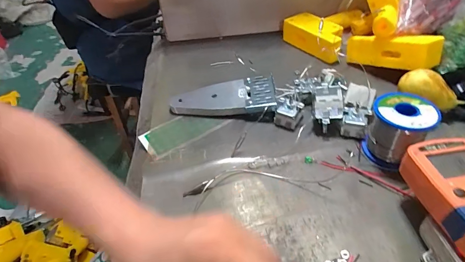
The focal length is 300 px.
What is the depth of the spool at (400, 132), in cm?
34.8
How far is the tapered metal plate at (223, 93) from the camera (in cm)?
45.3
